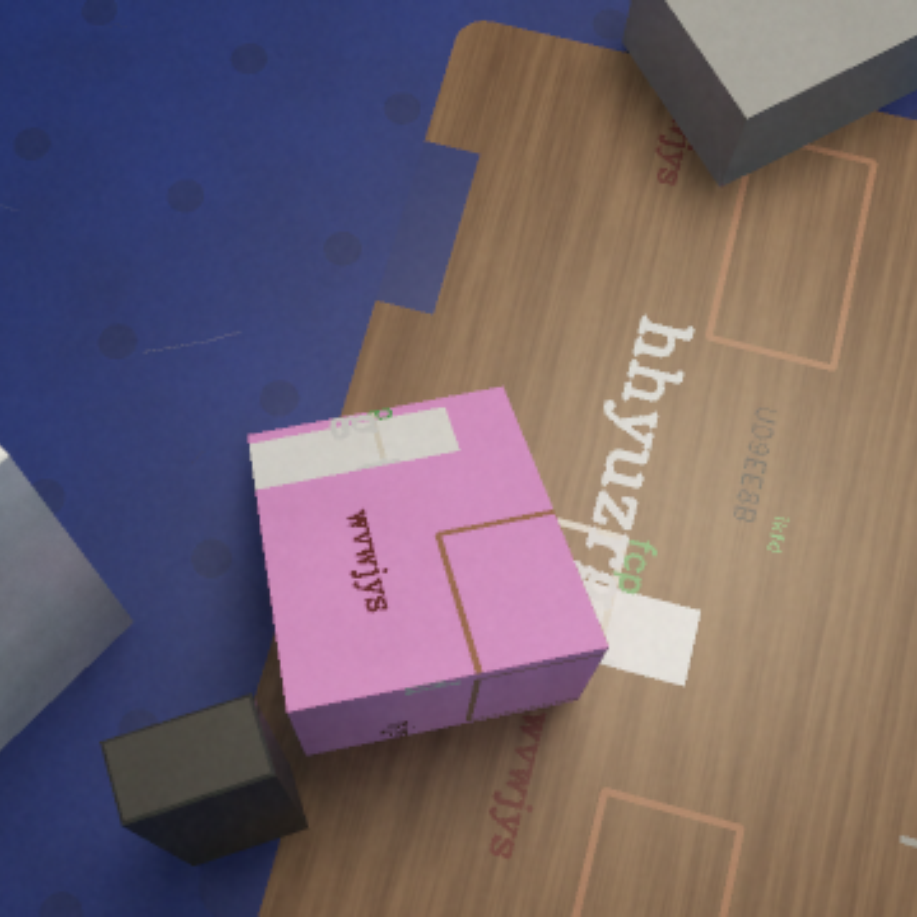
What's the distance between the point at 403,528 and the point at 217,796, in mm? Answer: 117 mm
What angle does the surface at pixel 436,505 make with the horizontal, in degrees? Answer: 37 deg
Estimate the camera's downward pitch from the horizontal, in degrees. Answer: 71 deg
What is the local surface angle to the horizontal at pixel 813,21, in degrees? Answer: 0 deg
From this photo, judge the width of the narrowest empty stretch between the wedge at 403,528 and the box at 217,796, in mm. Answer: 5 mm
